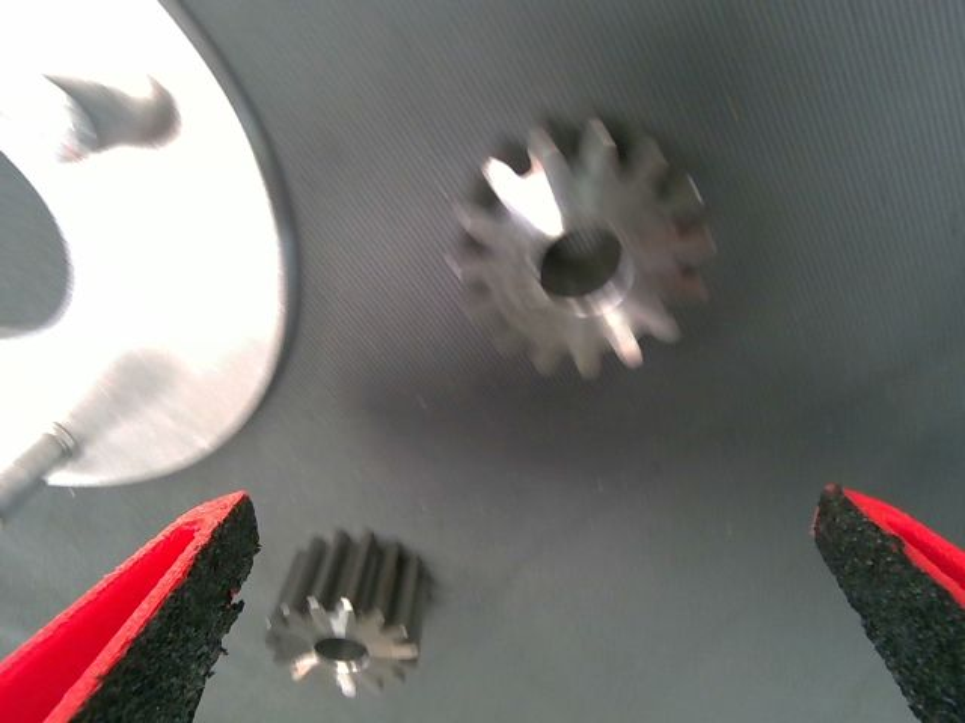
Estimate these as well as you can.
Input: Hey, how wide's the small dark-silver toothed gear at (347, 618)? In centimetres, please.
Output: The small dark-silver toothed gear at (347, 618) has a width of 3.9 centimetres.
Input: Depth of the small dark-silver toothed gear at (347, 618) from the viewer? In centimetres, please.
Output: In this image, the depth of the small dark-silver toothed gear at (347, 618) is roughly 14.9 centimetres.
